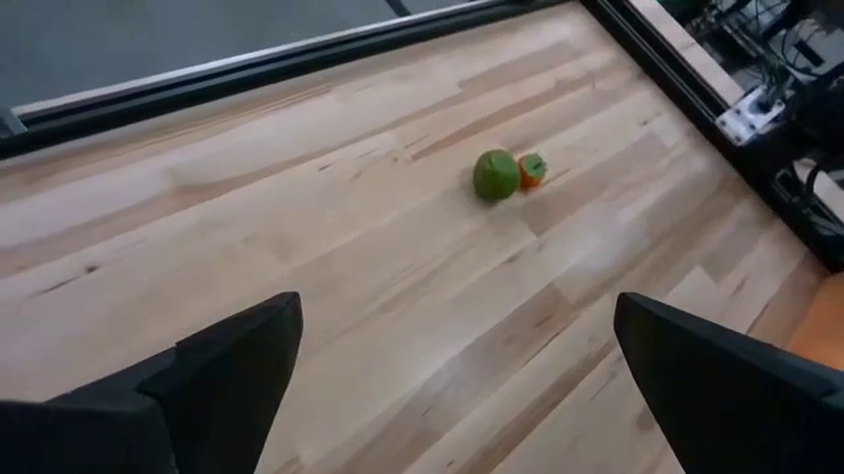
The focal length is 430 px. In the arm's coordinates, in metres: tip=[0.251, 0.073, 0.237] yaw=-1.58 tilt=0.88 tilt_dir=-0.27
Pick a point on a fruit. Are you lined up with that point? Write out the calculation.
Fruit: at (496, 169)
Going straight down, the gripper lands at: (339, 417)
Offset right in the image ≈ 0.125 m
Offset up in the image ≈ 0.224 m
Image right, in the arm's axes = (cos(yaw), sin(yaw)) = (cos(-1.58), sin(-1.58)) = (-0.009, -1.000)
Image up, in the arm's axes = (-sin(yaw), cos(yaw)) = (1.000, -0.009)
Move = offset right * image right + offset up * image up = 0.125 * (-0.009, -1.000) + 0.224 * (1.000, -0.009) = (0.223, -0.127) m
Target = tip + move = (0.251, 0.073) + (0.223, -0.127) = (0.474, -0.054) m
Distance to move = sqrt(0.223^2 + (-0.127)^2) = 0.257 m
Lined up (within 0.02 m)? 0.257 >= 0.02, so no
